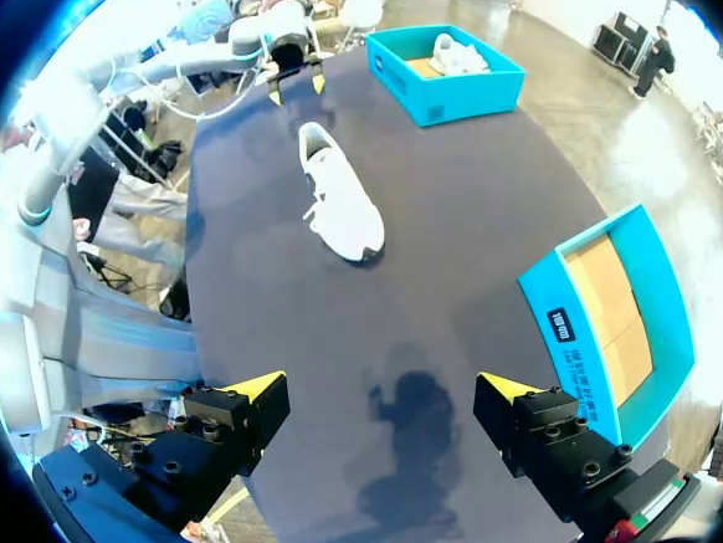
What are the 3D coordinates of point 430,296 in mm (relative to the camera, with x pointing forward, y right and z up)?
(426, 115, -41)

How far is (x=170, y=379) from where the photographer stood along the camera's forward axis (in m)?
0.66

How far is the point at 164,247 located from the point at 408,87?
1518 millimetres

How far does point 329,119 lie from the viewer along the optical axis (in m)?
0.60

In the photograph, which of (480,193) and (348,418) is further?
(480,193)

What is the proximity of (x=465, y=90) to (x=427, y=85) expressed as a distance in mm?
102

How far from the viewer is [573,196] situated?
0.44 metres

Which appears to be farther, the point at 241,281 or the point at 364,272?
the point at 241,281

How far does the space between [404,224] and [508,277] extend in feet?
0.71

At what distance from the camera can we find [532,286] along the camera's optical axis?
36.5cm

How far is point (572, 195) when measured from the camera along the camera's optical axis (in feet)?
1.43

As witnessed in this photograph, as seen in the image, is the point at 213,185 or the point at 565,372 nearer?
the point at 565,372

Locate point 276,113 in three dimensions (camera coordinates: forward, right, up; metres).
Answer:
(0.658, -0.265, 0.476)

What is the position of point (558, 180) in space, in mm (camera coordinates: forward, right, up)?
(454, 450, 219)

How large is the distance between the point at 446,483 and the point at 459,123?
0.77m

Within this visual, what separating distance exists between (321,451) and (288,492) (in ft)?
0.43

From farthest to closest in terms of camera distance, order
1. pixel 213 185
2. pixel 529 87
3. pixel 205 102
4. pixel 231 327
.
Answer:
pixel 205 102
pixel 529 87
pixel 213 185
pixel 231 327

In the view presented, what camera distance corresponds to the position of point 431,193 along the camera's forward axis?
48.6 centimetres

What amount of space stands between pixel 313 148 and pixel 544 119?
208.2 cm

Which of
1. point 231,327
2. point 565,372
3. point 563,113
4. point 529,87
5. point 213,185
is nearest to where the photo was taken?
point 565,372

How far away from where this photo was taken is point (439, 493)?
1.027 ft

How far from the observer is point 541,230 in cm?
42.7

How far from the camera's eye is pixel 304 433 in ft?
1.26
